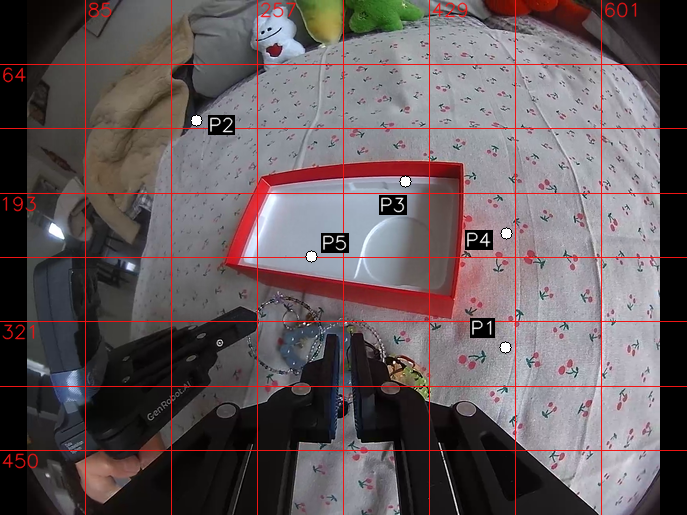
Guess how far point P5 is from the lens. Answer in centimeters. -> 18.0
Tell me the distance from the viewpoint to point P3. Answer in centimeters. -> 15.9
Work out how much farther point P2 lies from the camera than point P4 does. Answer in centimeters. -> 27.4
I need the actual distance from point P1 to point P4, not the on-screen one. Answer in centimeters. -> 8.7
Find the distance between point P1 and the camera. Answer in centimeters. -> 13.2
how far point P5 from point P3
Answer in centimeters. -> 8.8
